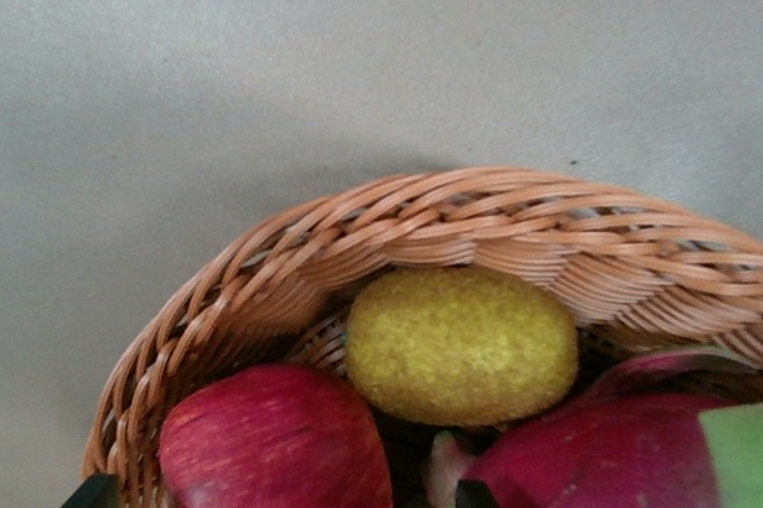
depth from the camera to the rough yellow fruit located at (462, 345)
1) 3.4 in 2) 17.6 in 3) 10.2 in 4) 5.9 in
4
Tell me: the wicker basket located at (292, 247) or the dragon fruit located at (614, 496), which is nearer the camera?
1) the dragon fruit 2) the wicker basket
1
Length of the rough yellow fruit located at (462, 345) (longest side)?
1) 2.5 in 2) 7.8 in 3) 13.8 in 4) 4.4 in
1
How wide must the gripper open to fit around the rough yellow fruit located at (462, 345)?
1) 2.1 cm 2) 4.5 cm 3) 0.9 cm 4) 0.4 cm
2
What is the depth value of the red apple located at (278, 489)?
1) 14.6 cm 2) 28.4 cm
1
